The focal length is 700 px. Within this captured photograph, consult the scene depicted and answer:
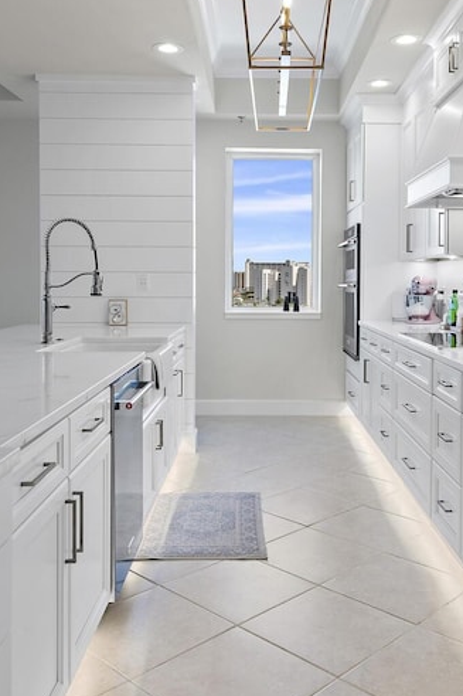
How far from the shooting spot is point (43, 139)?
4.82 m

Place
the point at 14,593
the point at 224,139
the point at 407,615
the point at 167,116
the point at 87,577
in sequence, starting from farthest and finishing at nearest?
1. the point at 224,139
2. the point at 167,116
3. the point at 407,615
4. the point at 87,577
5. the point at 14,593

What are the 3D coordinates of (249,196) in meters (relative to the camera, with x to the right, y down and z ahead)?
(0.18, -1.39, 6.33)

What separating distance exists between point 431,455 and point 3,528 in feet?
7.36

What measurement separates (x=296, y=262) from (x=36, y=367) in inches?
170

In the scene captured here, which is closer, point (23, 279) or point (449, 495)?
point (449, 495)

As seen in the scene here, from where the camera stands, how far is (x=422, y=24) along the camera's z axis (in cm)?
374

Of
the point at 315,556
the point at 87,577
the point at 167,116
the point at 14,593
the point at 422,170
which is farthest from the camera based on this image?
the point at 167,116

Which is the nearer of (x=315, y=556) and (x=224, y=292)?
(x=315, y=556)

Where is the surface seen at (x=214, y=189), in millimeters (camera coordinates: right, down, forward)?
(-139, -1419, 6190)

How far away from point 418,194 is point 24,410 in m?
2.90

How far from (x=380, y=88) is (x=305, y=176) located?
1.42 meters

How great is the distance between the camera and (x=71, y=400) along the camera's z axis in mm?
1742

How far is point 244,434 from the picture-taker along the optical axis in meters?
5.52

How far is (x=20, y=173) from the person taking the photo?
6.43 m

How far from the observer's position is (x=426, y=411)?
316 centimetres

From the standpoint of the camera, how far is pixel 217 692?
206cm

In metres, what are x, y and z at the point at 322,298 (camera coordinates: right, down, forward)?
(0.83, -0.46, 6.25)

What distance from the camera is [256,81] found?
19.1 feet

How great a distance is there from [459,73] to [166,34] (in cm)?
161

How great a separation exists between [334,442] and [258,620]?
2.77 m

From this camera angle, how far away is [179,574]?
9.50 ft

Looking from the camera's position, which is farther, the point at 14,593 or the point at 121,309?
the point at 121,309
